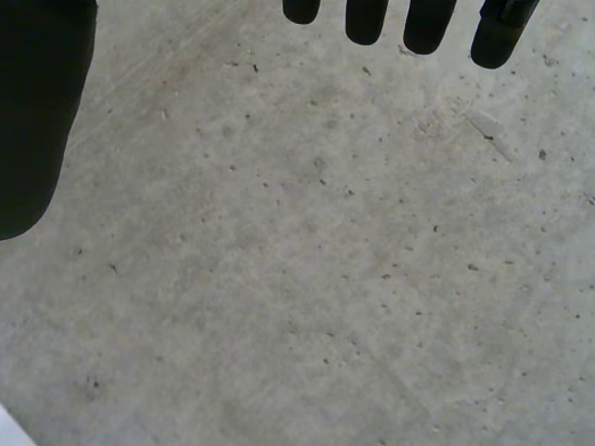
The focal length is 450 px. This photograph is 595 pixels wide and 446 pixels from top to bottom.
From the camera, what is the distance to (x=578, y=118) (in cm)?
51.6

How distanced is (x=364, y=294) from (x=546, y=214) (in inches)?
8.80

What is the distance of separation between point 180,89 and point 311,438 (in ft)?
1.292

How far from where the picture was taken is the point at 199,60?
0.487 metres

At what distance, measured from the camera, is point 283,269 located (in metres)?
0.477

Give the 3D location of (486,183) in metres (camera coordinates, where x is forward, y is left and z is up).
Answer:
(0.501, -0.209, 0.044)

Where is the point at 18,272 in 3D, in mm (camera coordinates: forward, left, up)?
(455, 289, -51)

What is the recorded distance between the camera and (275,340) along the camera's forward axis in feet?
1.542

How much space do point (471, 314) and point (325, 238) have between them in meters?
0.176

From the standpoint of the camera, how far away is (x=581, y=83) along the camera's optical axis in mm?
520

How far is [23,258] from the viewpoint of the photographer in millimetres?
457

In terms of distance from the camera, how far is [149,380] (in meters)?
0.457

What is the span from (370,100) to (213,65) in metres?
0.179

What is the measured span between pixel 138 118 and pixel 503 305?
44.3 cm

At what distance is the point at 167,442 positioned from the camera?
45.4 centimetres

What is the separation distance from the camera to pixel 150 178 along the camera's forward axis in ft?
1.553

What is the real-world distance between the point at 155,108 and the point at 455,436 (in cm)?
47.0

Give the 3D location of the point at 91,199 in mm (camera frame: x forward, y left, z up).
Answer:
(467, 218, 25)
